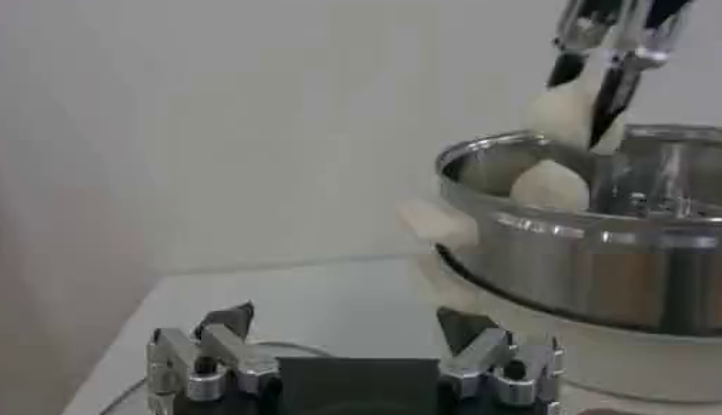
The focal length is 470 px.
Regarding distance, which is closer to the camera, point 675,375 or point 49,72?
point 675,375

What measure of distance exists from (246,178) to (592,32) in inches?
19.39

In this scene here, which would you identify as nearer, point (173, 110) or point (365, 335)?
point (365, 335)

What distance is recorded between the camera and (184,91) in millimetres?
659

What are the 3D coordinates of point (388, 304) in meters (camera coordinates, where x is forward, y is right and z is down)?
(0.623, 0.035, 0.126)

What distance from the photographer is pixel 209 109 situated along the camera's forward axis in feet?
2.194

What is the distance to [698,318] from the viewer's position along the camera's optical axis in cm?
28.9

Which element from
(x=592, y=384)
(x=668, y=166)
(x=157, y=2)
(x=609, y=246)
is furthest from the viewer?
(x=157, y=2)

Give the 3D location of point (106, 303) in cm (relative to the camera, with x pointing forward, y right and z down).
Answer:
(77.5, -43.7, 16.4)

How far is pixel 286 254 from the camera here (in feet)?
2.465

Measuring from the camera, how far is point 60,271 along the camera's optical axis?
0.752m

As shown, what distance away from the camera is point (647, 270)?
0.286 m

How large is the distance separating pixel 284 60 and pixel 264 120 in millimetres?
90

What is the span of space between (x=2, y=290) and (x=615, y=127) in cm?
92.3

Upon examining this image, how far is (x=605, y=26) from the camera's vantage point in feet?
1.221

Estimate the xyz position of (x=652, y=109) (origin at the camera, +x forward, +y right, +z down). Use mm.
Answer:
(686, 406, -138)

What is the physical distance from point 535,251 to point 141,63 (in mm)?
587

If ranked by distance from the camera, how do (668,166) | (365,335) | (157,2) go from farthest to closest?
1. (157,2)
2. (365,335)
3. (668,166)

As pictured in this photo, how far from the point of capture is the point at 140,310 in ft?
2.190

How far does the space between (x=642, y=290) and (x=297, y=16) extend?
52.3 cm

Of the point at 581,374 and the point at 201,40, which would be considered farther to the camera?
the point at 201,40

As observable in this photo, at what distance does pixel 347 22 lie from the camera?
63.4cm

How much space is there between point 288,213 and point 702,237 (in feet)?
1.785
